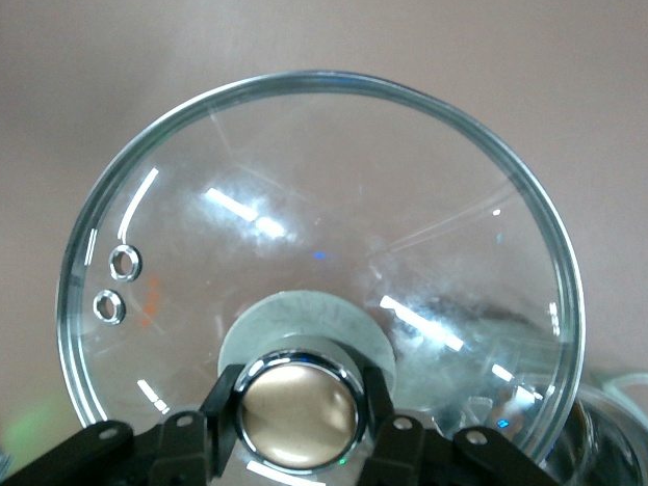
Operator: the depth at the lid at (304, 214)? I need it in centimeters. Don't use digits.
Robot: Twenty centimetres.
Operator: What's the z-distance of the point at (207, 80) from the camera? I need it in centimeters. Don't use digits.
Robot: Forty-three centimetres.
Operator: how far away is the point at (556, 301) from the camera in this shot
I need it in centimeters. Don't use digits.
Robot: Seventeen centimetres.
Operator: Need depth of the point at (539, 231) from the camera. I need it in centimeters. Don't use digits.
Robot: Seventeen centimetres.
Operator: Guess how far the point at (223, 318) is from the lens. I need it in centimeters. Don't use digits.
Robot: Twenty centimetres.
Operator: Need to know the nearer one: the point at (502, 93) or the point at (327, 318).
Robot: The point at (327, 318).
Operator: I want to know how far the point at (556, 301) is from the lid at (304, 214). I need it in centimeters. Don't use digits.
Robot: Twelve centimetres.
